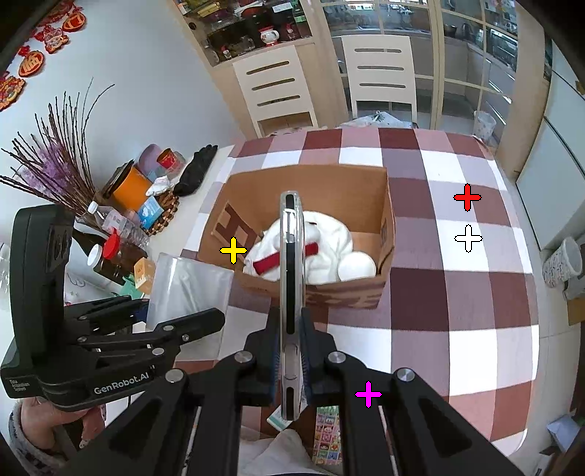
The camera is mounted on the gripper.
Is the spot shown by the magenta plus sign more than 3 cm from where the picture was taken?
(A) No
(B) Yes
B
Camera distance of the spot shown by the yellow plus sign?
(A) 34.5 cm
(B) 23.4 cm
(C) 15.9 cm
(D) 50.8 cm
A
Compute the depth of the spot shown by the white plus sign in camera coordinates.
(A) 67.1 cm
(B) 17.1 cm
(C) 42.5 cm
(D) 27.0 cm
D
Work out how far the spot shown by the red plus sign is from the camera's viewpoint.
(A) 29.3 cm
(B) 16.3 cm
A
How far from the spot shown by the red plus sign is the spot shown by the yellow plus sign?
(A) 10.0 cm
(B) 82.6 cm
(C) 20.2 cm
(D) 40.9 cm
D
